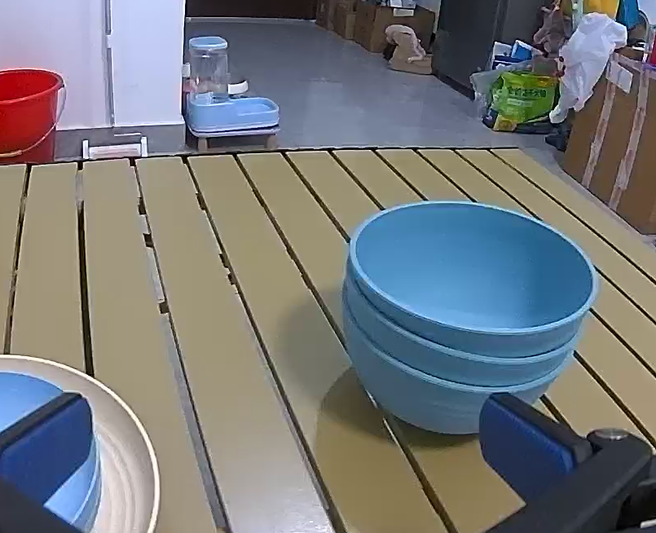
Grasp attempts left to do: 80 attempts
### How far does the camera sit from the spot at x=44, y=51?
153.3cm

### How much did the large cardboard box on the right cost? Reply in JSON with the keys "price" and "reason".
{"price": null, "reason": "The photo can't show what the box cost, so I can't tell."}

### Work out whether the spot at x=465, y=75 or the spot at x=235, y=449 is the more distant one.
the spot at x=465, y=75

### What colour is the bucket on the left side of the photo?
Bright red

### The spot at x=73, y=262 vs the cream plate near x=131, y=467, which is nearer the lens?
the cream plate near x=131, y=467

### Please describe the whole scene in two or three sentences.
Blue bowls are stacked on a slatted tan table, and a pale plate with something blue on it sits at the lower left. Dark gripper fingers with blue pads reach in from the bottom corners. Behind the table, a grey floor holds a bucket, a pet feeder or water dispenser, cardboard boxes and some bags.

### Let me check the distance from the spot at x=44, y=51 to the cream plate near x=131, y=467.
160.1cm

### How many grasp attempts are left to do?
There are 80 grasp attempts left to do.

